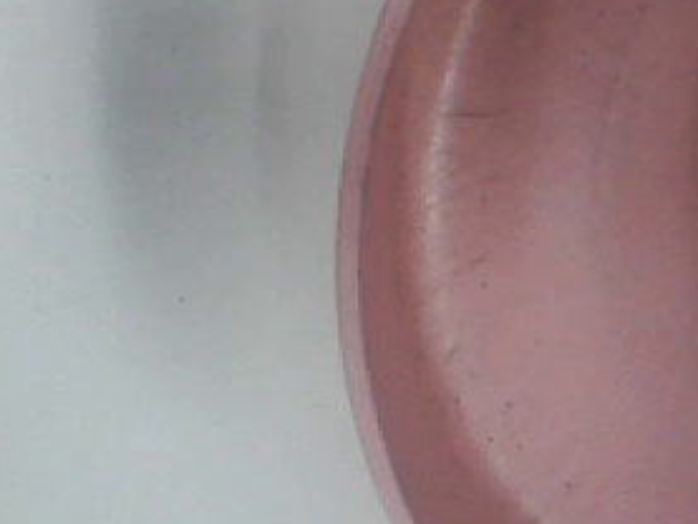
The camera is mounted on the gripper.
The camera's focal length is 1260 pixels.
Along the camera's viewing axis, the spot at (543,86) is 191 mm out.
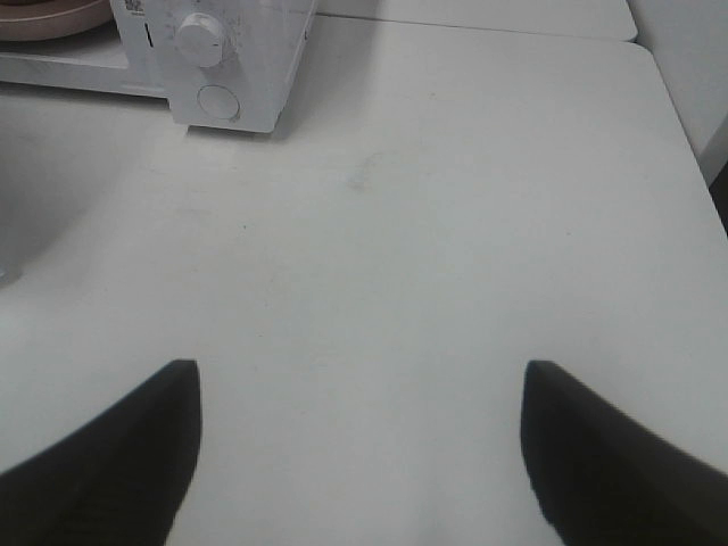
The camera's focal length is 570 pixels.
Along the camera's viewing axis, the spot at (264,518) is 319 mm out.
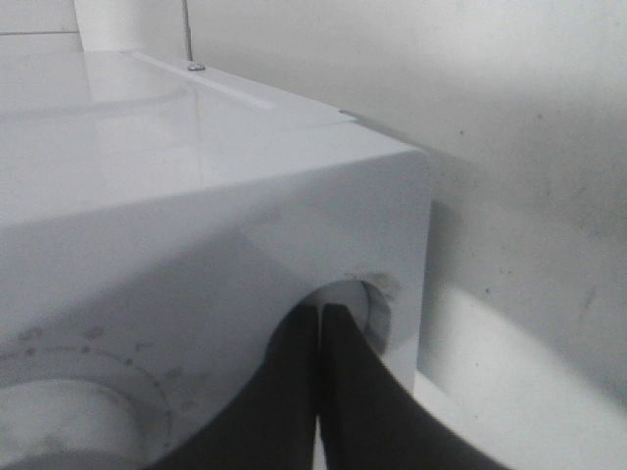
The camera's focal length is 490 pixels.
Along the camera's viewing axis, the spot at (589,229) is 97 mm out.
